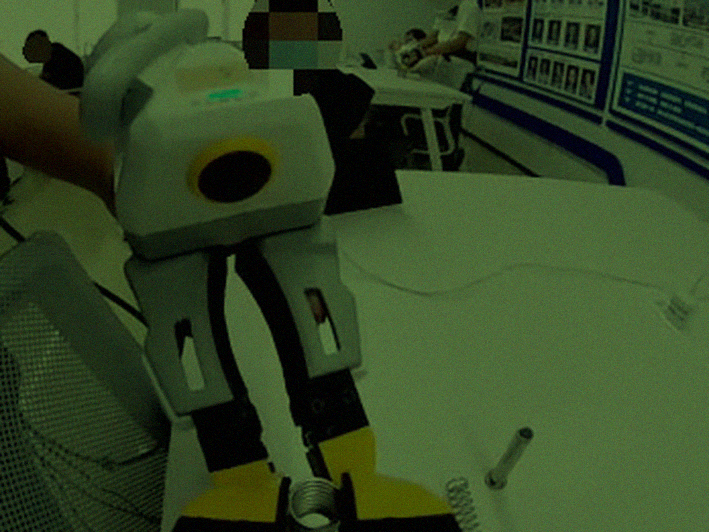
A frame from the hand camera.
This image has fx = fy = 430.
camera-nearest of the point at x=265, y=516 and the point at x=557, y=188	the point at x=265, y=516
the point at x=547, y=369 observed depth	0.37 m
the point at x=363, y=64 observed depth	3.19 m
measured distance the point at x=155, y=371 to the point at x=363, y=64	3.48 m
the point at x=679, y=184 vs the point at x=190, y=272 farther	the point at x=679, y=184
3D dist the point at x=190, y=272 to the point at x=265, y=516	0.10 m
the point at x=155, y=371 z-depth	0.13 m
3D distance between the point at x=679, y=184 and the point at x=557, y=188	1.84 m
